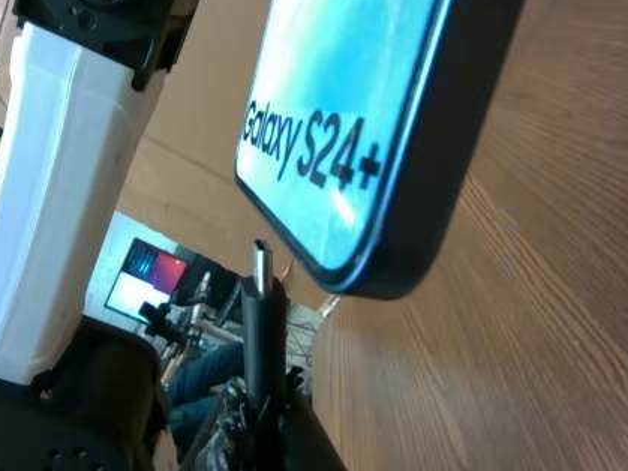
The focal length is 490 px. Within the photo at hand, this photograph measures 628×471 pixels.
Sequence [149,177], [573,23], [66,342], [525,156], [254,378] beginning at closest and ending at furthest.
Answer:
[254,378]
[66,342]
[525,156]
[573,23]
[149,177]

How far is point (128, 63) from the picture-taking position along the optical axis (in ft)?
0.672

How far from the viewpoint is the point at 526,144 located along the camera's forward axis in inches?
23.01

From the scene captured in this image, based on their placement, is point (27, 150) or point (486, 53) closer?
point (486, 53)

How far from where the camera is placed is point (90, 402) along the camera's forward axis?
10.50 inches

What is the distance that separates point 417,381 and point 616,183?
0.903ft

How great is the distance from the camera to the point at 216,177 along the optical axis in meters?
0.874

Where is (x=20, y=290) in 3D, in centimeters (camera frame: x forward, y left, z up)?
(23.6, 15.0, -2.8)

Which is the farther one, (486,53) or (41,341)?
(41,341)

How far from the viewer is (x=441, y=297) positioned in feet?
1.913

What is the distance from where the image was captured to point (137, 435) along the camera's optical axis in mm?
282

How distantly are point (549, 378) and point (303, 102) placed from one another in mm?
397

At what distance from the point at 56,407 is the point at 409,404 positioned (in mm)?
384

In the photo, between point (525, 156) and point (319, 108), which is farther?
point (525, 156)

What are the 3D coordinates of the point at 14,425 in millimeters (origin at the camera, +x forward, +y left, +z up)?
(250, 162, -103)

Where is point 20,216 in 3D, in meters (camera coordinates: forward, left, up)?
(0.223, 0.142, 0.009)

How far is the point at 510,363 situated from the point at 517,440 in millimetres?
68

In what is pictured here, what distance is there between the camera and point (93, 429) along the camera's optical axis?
257 mm

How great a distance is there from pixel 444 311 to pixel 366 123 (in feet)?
1.781

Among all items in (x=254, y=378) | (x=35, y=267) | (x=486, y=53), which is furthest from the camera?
(x=35, y=267)

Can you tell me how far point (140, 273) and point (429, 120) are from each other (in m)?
4.775

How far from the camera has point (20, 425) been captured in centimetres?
25.0

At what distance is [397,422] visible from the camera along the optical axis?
0.540m
